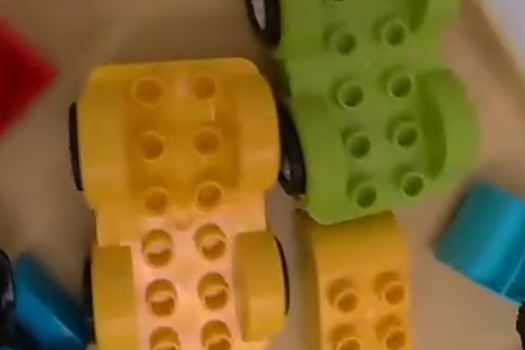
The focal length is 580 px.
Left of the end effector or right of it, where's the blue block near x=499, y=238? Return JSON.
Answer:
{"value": "right"}
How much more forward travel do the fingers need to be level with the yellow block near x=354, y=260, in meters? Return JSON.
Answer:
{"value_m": 0.078}
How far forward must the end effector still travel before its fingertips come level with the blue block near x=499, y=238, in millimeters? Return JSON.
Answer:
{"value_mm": 88}
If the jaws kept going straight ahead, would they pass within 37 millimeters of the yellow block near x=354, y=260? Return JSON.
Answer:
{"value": false}
